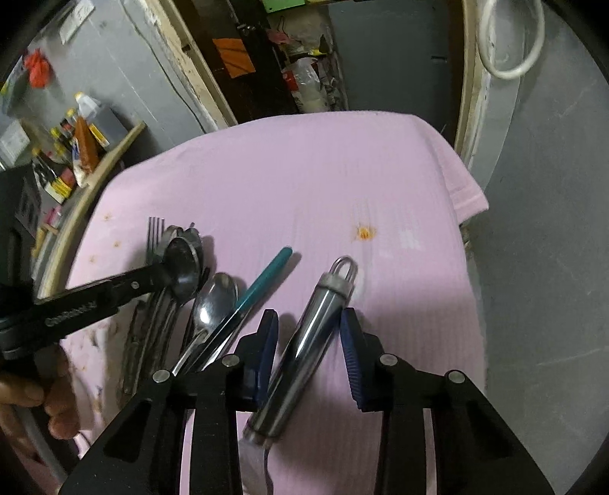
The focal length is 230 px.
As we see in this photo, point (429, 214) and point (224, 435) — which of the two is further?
point (429, 214)

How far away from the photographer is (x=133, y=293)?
0.369 feet

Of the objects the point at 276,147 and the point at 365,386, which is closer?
the point at 365,386

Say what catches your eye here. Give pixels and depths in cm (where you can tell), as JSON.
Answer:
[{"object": "grey floor", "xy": [540, 267]}, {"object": "steel-handled utensil", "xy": [315, 331], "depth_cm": 11.0}]

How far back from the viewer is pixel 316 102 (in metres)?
1.219

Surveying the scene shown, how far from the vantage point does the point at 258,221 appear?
16.2 centimetres

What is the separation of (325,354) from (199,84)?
2.116ft

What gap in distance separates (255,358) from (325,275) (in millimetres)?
58

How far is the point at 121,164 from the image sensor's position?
1.603 ft

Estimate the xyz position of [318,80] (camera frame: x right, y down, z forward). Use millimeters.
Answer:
(70, -1046, 1097)

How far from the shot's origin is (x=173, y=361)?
5.13 inches

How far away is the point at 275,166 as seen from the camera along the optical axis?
182 mm

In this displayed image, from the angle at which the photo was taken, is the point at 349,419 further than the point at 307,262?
No

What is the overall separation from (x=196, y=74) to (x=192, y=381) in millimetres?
643

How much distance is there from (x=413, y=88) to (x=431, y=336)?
966 mm

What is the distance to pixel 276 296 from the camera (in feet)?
0.441

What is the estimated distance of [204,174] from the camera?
201mm

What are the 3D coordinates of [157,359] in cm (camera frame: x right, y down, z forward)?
(-10.8, 7.4, 13.3)
